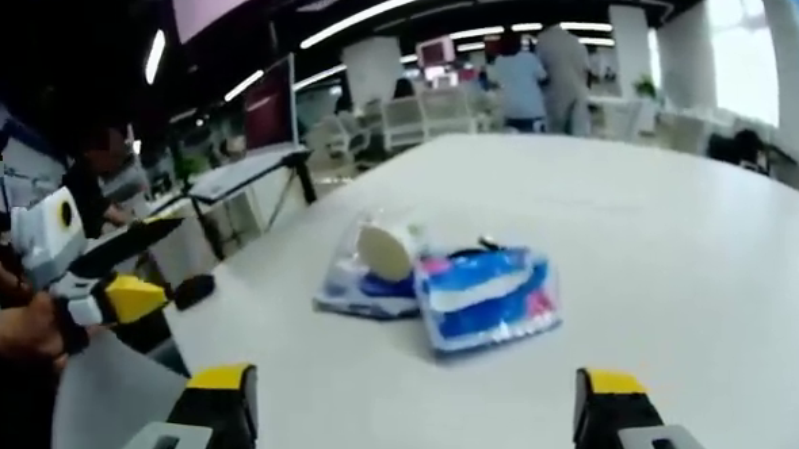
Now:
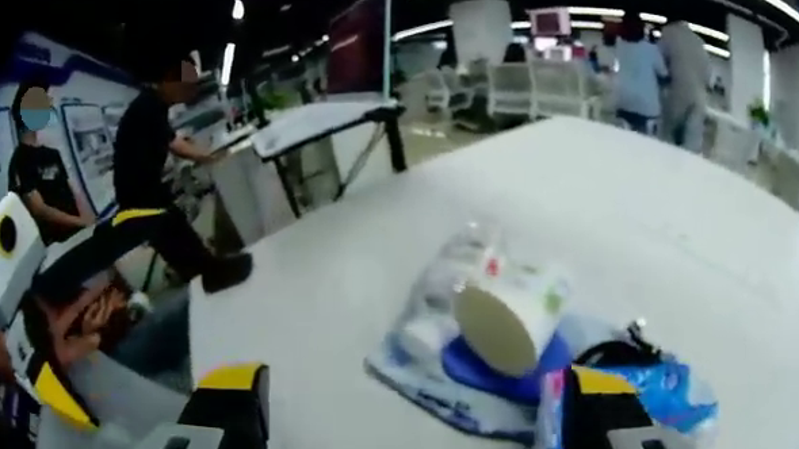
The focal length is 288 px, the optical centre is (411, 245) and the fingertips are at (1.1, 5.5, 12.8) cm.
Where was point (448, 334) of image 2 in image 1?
[363, 273]
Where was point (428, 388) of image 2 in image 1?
[354, 302]
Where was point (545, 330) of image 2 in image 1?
[414, 245]
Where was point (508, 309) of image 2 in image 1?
[386, 233]
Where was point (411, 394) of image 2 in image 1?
[344, 308]
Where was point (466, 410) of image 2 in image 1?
[380, 307]
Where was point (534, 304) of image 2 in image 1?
[404, 231]
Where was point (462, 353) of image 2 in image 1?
[373, 280]
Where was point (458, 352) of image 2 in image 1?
[370, 280]
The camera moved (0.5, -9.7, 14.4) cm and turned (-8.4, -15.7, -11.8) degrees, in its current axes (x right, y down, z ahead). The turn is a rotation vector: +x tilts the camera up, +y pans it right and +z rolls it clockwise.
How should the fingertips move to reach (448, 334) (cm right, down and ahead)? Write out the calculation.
Same point in image 1: (363, 273)
Lens distortion: small
With the camera's turn undone = (363, 273) rotated by (8.4, 15.7, 11.8) degrees = (442, 228)
Disparity in y = 228 - 334 = -106 px
Pixels from centre = 228 - 245 = -17 px
Depth = (focal length * move down - pixels from centre * move ahead) / disparity = (288 * (-9.7) - (-17) * 14.4) / (-106) = (-2793.6 - (-244.8)) / (-106) = -2548.8 / (-106) = 24.0 cm
Right of the camera ≈ 3.2 cm
Down from the camera ≈ 7.8 cm
From the fingertips = (right, down, depth) - fingertips = (3.2, 7.8, 24.0) - (1.1, 5.5, 12.8) = (2.1, 2.3, 11.2) cm
If I closed now, would that point be between the fingertips? no
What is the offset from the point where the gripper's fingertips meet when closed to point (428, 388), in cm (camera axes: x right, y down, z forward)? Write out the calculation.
Same point in image 1: (354, 302)
Lens distortion: too large to triangulate
Estimated depth ≈ 19.9 cm
Right of the camera ≈ 1.3 cm
Down from the camera ≈ 10.9 cm
From the fingertips = (right, down, depth) - fingertips = (1.3, 10.9, 19.9) - (1.1, 5.5, 12.8) = (0.2, 5.4, 7.1) cm
If I closed now, would that point be between the fingertips? no
